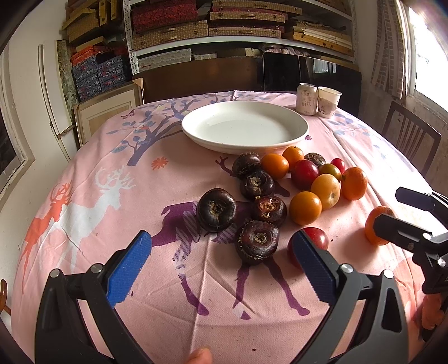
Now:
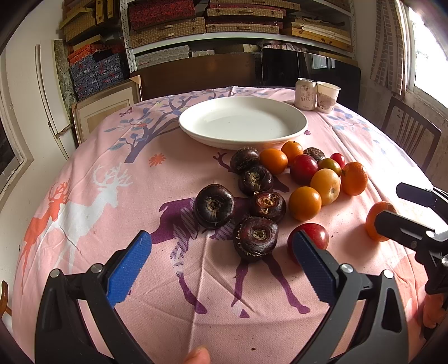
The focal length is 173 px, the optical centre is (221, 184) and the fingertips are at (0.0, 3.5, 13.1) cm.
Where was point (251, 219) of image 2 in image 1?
[252, 223]
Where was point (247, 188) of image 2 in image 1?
[248, 192]
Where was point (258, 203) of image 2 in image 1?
[259, 208]
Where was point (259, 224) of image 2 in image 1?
[260, 228]
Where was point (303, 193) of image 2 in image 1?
[303, 198]
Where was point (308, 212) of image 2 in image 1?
[309, 216]
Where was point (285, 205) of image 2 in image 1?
[286, 209]
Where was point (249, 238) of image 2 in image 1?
[251, 242]
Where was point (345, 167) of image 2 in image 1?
[345, 172]
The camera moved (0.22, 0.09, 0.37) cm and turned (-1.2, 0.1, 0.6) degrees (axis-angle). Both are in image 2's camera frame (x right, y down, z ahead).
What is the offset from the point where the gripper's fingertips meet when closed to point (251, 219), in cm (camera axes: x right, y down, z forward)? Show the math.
Same point in image 1: (252, 223)
Lens distortion: small
Without the rotation = (252, 223) rotated by (1.2, -0.1, -0.6) degrees = (252, 219)
Disparity in x = 252 - 251 = 1 px, too small to triangulate
Estimated depth ≈ 16.0 cm
Right of the camera = (x - centre x) * depth / focal length = (251 - 221) * 16.0 / 173 = 2.8 cm
Down from the camera = (y - centre y) * depth / focal length = (219 - 184) * 16.0 / 173 = 3.2 cm
From the fingertips = (right, down, depth) - fingertips = (2.8, 3.2, 16.0) - (0.0, 3.5, 13.1) = (2.8, -0.3, 2.9) cm
Between the fingers? no
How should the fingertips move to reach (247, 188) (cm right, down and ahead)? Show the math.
Same point in image 1: (248, 192)
Lens distortion: small
Without the rotation = (248, 192) rotated by (1.2, -0.1, -0.6) degrees = (248, 188)
Disparity in x = 248 - 247 = 1 px, too small to triangulate
Estimated depth ≈ 20.0 cm
Right of the camera = (x - centre x) * depth / focal length = (247 - 221) * 20.0 / 173 = 3.0 cm
Down from the camera = (y - centre y) * depth / focal length = (188 - 184) * 20.0 / 173 = 0.5 cm
From the fingertips = (right, down, depth) - fingertips = (3.0, 0.5, 20.0) - (0.0, 3.5, 13.1) = (3.0, -3.0, 6.9) cm
Between the fingers? no
